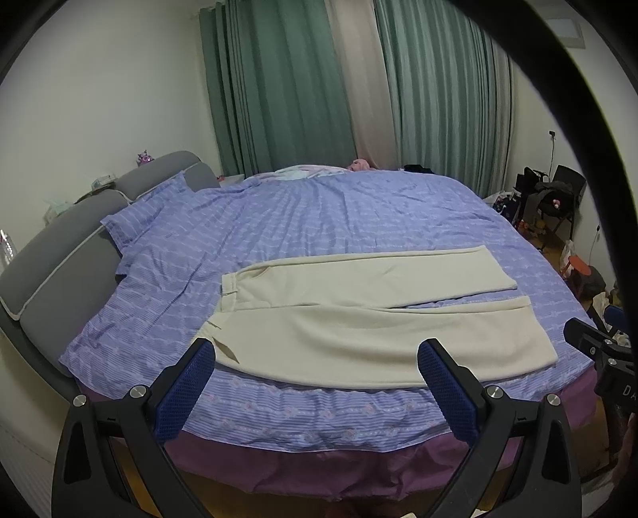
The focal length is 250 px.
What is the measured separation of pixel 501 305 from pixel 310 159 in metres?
2.287

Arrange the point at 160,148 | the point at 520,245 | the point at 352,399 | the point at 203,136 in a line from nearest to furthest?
the point at 352,399 → the point at 520,245 → the point at 160,148 → the point at 203,136

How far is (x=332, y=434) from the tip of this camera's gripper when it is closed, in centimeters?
38.4

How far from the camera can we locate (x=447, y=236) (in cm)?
86.5

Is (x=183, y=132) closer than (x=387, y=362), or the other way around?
(x=387, y=362)

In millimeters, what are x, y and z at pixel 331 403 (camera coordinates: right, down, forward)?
(28, 265, 436)

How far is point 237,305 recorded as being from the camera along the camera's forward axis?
0.674 meters

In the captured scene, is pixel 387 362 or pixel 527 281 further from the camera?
pixel 527 281

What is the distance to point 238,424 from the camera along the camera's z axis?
0.404 m

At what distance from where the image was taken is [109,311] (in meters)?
0.633

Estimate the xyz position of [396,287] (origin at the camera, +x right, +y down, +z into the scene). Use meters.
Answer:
(0.221, 0.050, 0.662)

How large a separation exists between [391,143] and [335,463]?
100.84 inches

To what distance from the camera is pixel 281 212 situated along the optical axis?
1164 millimetres

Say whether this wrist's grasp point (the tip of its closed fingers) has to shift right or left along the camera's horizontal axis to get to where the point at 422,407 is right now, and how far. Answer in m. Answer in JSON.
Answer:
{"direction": "right", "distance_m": 0.210}

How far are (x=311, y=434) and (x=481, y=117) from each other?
3.007 metres

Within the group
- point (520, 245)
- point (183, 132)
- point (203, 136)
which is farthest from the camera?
point (203, 136)

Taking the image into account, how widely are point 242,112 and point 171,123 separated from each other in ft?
2.410

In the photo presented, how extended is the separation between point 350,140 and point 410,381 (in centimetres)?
235.2

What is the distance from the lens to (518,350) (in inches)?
16.82

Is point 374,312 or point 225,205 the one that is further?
point 225,205

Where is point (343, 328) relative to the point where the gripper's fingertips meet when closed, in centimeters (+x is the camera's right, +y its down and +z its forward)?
(6.3, 10.4, 44.1)

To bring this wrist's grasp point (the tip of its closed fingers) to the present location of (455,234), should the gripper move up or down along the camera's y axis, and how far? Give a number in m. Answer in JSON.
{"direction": "up", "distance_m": 0.177}

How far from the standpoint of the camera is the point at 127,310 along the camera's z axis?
66.5 centimetres

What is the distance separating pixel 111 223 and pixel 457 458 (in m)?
1.467

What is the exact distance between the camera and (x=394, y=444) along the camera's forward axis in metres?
0.365

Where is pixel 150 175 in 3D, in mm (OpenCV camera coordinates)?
(-1006, -569, 1155)

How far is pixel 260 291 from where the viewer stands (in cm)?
70.1
